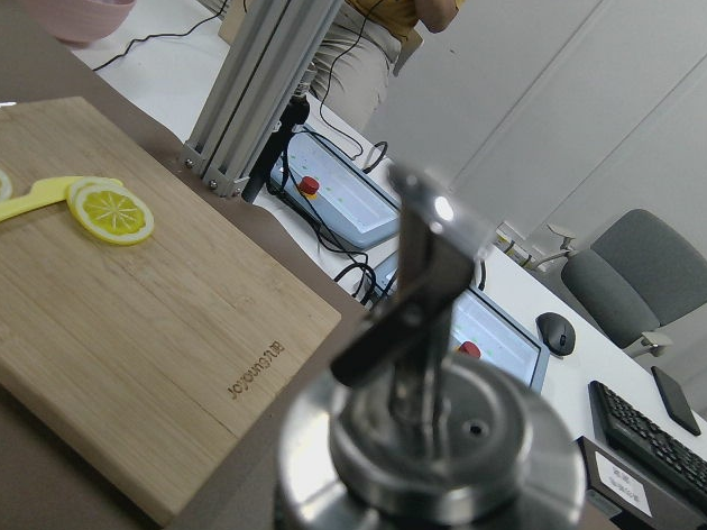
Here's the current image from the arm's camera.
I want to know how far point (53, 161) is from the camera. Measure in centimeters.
41.5cm

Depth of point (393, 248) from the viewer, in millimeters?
870mm

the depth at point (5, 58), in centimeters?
49.8cm

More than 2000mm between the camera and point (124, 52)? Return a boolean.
False

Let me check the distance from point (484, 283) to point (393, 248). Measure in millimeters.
199mm

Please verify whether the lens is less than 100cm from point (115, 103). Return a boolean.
True

